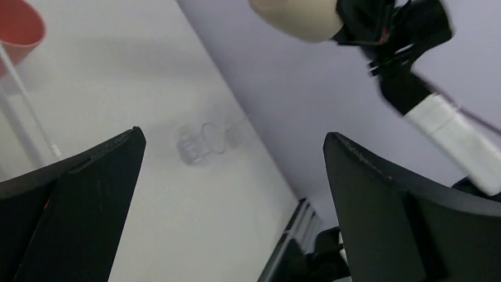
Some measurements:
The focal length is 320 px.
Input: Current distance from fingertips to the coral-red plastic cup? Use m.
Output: about 0.362 meters
